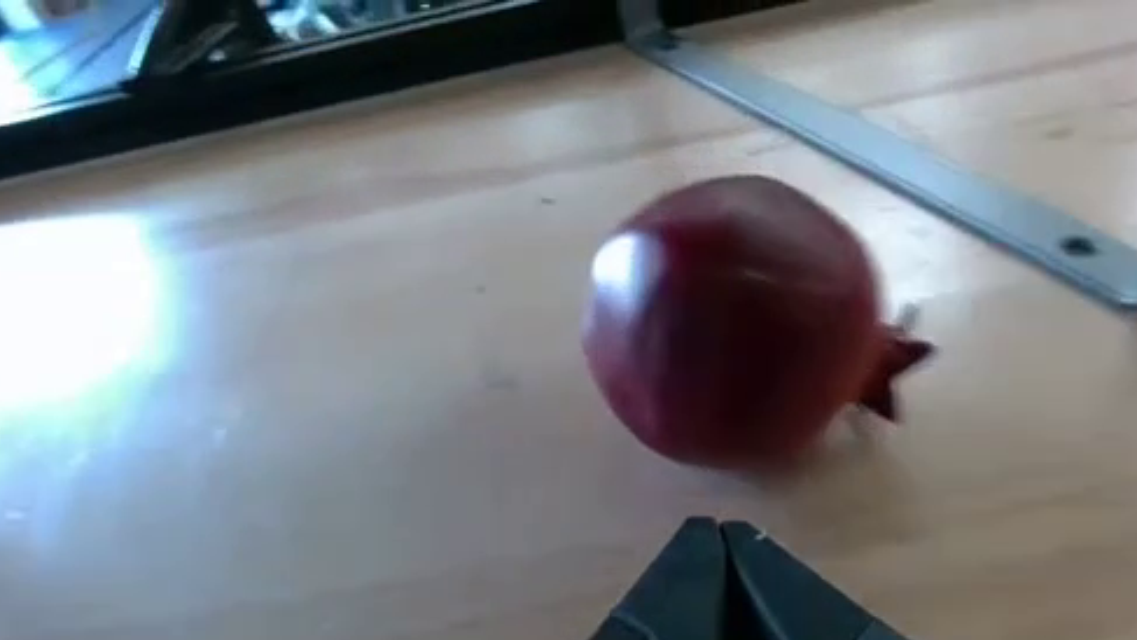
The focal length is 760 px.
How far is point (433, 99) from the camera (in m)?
0.275
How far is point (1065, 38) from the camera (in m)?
0.229
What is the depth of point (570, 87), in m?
0.260
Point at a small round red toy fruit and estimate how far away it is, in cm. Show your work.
Location: (741, 342)
Edges: (616, 414), (862, 249)
Size in the image = sqrt((862 - 616)**2 + (414 - 249)**2) = 296 px
Physical size ~ 4.5 cm
Distance from the camera = focal length * physical size / size in the image = 760 * 4.5 / 296 = 11.6 cm
